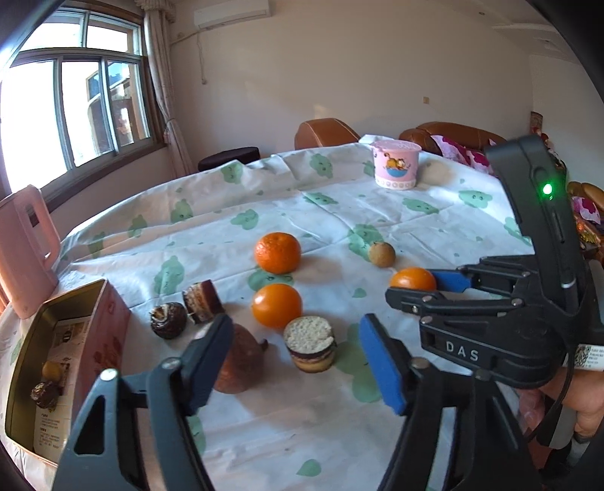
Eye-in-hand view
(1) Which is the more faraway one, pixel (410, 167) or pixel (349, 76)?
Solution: Pixel (349, 76) is the more distant one.
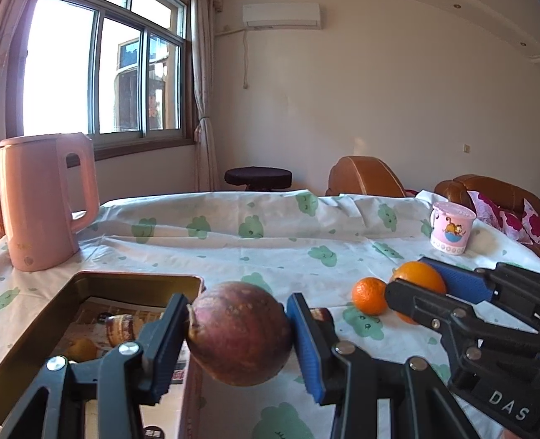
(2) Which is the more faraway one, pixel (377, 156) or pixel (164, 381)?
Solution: Pixel (377, 156) is the more distant one.
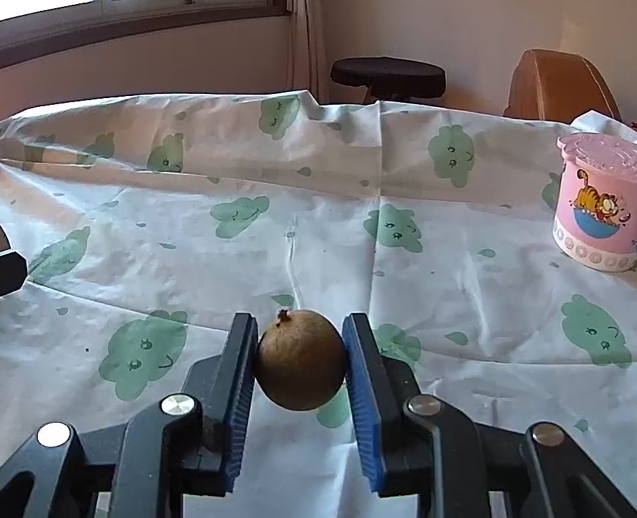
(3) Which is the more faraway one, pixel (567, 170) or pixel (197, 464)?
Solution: Pixel (567, 170) is the more distant one.
